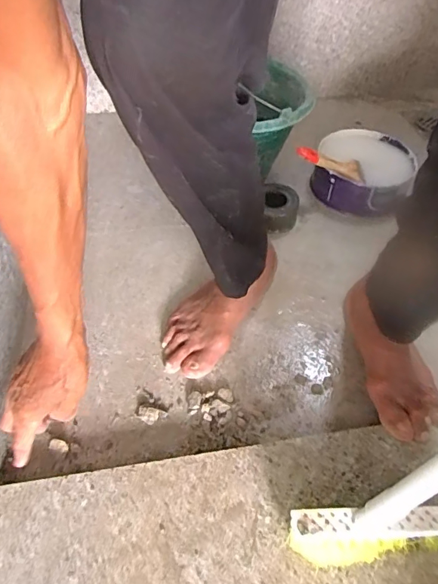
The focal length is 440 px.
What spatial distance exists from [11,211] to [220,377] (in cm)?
35.6

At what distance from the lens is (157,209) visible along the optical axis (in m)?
0.810

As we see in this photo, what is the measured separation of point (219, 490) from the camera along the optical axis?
470 millimetres

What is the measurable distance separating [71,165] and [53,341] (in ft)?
0.556

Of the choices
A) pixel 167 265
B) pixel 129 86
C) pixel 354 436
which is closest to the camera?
pixel 129 86

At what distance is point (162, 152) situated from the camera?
13.58 inches

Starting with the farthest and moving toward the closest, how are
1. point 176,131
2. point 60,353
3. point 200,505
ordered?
1. point 200,505
2. point 60,353
3. point 176,131

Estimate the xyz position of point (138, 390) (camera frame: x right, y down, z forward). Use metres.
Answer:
(-0.105, 0.128, 0.570)

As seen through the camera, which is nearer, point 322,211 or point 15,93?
point 15,93

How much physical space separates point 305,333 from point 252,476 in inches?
8.82

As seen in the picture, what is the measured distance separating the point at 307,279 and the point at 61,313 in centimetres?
42.6

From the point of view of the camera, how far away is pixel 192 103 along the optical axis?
12.91 inches

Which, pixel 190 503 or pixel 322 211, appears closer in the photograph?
pixel 190 503

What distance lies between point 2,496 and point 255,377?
1.038 feet

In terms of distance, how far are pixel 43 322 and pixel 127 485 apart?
0.206m

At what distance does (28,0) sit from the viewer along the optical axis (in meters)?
0.214

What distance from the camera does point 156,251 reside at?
0.738 m

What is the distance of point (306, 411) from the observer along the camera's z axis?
55.8 centimetres

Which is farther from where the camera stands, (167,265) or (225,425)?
(167,265)

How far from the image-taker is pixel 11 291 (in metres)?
0.594

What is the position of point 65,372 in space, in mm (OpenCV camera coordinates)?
(-149, 78, 426)

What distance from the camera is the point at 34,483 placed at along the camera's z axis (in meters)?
0.472

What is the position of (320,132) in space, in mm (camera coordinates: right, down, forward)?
(230, -363, 1001)
